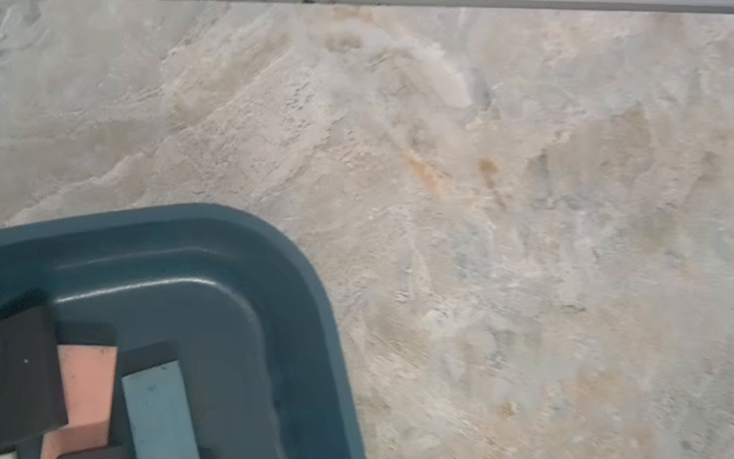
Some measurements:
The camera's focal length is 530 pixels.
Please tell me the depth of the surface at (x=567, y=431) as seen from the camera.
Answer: 30.9 centimeters
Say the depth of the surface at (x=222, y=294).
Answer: 24.5 centimeters
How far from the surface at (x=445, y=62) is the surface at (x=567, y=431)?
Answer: 20.2 centimeters
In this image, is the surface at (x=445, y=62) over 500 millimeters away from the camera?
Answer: no
